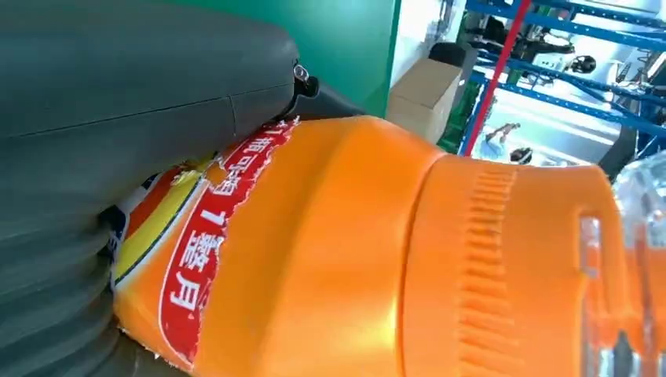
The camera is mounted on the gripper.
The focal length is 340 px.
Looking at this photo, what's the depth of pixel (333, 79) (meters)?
0.56 m

